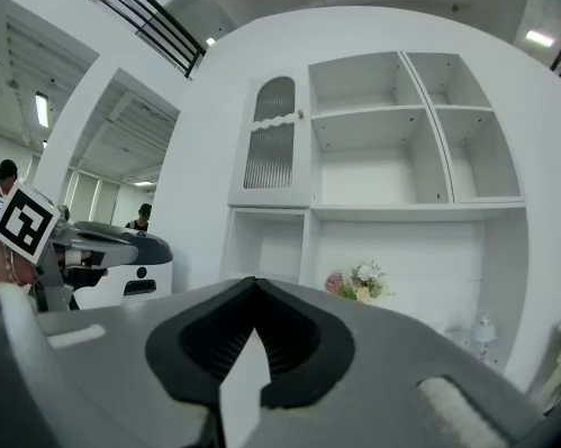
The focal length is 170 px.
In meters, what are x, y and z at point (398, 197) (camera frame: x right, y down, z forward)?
(0.466, -0.092, 0.608)

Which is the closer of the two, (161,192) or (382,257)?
(382,257)

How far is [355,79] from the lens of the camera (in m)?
0.586

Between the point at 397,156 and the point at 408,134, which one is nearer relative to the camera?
the point at 408,134

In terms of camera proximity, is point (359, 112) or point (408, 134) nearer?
point (359, 112)

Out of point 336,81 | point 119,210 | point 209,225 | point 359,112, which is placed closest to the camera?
point 359,112

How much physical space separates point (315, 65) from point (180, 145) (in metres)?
1.250

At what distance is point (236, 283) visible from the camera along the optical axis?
10.4 centimetres

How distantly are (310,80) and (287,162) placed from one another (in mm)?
416

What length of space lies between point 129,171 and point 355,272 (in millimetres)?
6033

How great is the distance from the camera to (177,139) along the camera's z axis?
126.9 centimetres

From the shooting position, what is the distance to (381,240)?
623 millimetres

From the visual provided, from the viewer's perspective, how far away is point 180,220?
3.499 feet

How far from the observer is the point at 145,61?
0.830m

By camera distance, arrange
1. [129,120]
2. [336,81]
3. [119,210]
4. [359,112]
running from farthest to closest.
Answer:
[119,210] > [129,120] > [336,81] > [359,112]

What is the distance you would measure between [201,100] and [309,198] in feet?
5.035

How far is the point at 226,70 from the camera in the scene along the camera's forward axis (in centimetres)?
116.6

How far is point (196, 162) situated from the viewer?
108.5 centimetres

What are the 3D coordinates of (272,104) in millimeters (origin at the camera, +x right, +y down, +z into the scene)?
(-20, -467, 571)

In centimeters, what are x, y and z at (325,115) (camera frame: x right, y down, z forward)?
(16.2, -36.0, 49.9)

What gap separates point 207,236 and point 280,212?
60.9 centimetres

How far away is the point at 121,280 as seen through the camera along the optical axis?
1.695 ft

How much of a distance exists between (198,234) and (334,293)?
2.735 ft
